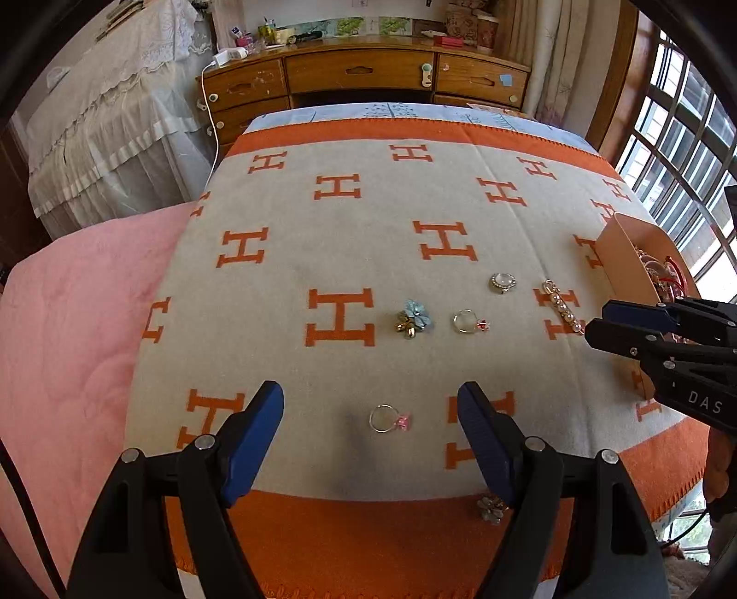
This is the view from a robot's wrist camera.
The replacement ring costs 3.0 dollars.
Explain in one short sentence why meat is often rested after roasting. Resting lets the juices settle back through the meat so that less runs out when it is cut.
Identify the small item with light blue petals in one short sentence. It is a flower-shaped piece of jewelry with blue petals and gold-colored parts.
What depth would a depth sensor at the camera report for the pearl pin located at column 563, row 306 in mm? 187
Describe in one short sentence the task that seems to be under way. Small pieces of jewelry seem to be being moved between the blanket and an open box using grippers.
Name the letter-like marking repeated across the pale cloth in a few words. Orange letter H shapes
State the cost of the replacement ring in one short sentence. The replacement ring costs 3.0 dollars.
What's the camera's distance to the spot at column 534, row 161 in mm? 299
